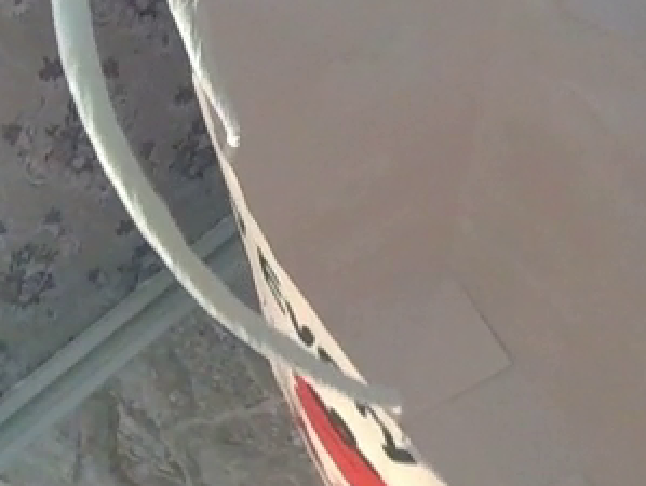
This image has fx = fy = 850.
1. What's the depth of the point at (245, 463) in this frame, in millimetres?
431 millimetres
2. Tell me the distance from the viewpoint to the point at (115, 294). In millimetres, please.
531 millimetres
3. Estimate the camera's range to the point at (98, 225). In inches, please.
18.8 inches
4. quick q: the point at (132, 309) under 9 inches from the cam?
no
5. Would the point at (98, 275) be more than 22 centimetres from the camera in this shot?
yes
